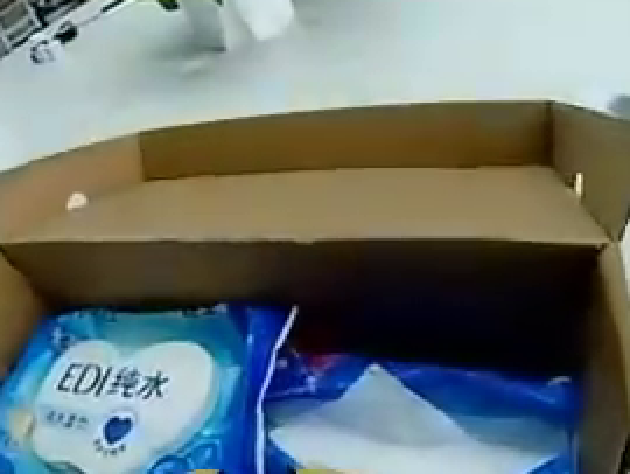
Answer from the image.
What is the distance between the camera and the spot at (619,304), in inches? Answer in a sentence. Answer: The distance from the camera to the spot at (619,304) is 5 in.
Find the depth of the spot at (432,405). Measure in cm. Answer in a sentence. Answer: The spot at (432,405) lies at roughly 15 cm from the camera.
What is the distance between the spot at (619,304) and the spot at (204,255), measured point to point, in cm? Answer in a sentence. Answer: From the spot at (619,304) to the spot at (204,255) it is 15 cm.
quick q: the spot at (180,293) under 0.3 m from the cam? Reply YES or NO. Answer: YES
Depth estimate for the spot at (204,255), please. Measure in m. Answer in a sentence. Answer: From the viewpoint of this photo, the spot at (204,255) is 0.19 m away.
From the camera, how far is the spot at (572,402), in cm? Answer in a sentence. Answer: The depth of the spot at (572,402) is 13 cm.
